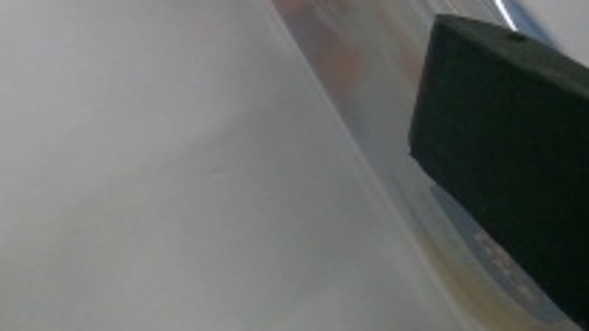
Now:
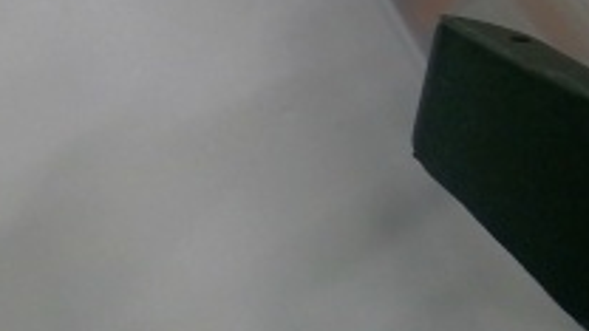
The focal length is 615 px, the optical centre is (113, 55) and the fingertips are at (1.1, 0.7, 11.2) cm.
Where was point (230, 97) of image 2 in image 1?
[173, 150]
